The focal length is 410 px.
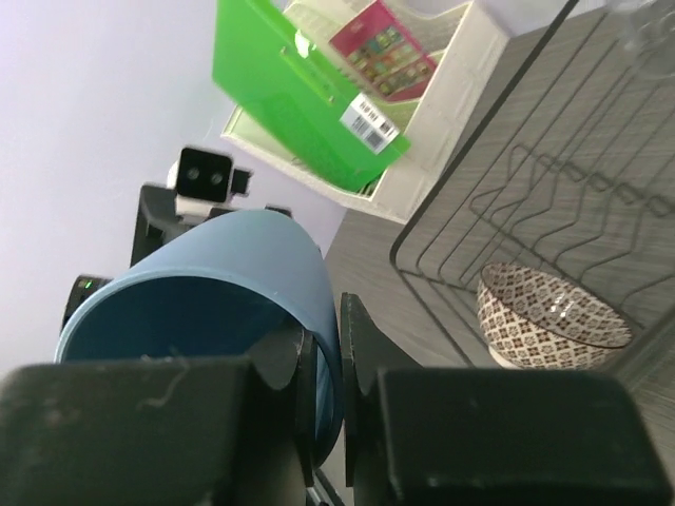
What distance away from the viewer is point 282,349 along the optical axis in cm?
8.9

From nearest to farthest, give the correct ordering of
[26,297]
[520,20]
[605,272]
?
[605,272] < [520,20] < [26,297]

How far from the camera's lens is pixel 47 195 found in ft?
2.08

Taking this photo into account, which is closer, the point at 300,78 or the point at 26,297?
the point at 300,78

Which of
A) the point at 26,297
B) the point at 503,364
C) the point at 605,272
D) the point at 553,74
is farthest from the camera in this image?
the point at 26,297

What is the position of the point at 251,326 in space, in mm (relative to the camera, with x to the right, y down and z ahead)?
(-37, 31, 174)

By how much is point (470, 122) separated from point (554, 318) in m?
0.36

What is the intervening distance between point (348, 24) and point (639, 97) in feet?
1.33

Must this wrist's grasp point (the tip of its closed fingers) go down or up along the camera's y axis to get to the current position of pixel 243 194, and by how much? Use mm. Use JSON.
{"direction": "up", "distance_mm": 67}

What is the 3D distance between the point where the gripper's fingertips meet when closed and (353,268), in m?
0.57

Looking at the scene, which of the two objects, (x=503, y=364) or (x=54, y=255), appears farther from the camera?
(x=54, y=255)

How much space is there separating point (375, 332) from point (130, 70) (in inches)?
28.40

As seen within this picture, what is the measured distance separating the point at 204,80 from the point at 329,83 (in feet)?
0.97

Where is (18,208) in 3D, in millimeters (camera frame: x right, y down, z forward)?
(-487, -67, 621)

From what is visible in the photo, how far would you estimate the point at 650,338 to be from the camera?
0.23m

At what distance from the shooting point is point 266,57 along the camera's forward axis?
55.7 centimetres

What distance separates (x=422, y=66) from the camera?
639mm

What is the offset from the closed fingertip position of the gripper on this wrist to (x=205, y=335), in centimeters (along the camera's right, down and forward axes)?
(-5.0, 1.5, 1.4)

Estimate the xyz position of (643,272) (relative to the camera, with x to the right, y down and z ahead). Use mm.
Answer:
(259, 17, 347)

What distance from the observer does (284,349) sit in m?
0.09

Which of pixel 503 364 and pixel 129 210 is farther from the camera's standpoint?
pixel 129 210

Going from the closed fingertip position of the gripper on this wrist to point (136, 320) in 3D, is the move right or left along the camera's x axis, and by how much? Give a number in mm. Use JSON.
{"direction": "left", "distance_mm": 63}

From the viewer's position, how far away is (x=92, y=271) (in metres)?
0.68

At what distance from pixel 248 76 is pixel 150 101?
183 millimetres

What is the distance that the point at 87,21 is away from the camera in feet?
2.02

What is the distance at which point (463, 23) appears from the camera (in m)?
0.58

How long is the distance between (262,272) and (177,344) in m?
0.07
